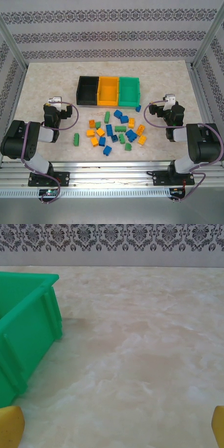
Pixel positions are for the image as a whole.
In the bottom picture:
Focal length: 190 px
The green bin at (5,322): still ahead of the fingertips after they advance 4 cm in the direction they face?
Yes

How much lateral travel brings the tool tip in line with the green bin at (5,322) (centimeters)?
Left by 9.7 cm

